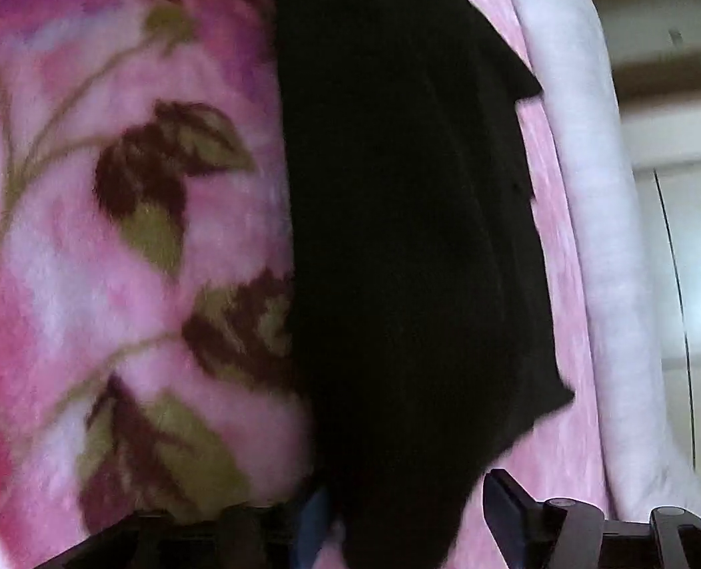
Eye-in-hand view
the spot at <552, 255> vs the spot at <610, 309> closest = spot at <552, 255>
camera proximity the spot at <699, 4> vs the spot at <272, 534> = spot at <272, 534>
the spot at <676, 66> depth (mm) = 2750
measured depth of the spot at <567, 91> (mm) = 776
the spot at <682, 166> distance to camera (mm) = 1869
